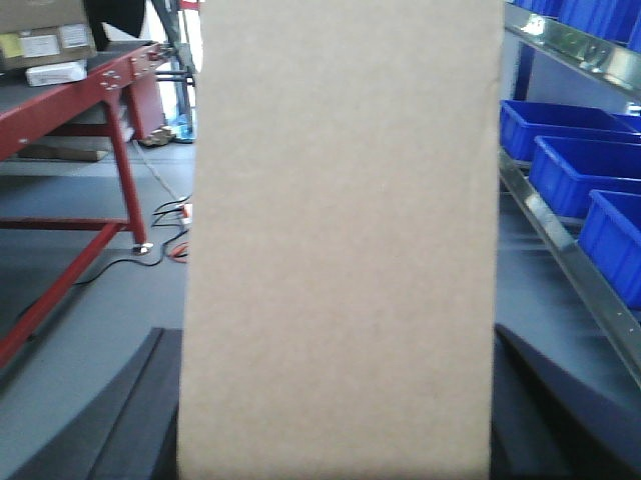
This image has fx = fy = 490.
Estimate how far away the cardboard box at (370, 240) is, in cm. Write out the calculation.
Real size: about 4.7 cm
Opposite edges: (191, 234), (496, 245)
Size in pixels = sqrt((496 - 191)^2 + (245 - 234)^2) = 305 px
Depth = focal length * real size / size in pixels = 490 * 4.7 / 305 = 7.6 cm
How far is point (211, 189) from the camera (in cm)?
7.6
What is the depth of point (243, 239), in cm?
7.5
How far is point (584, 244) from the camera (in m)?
1.140
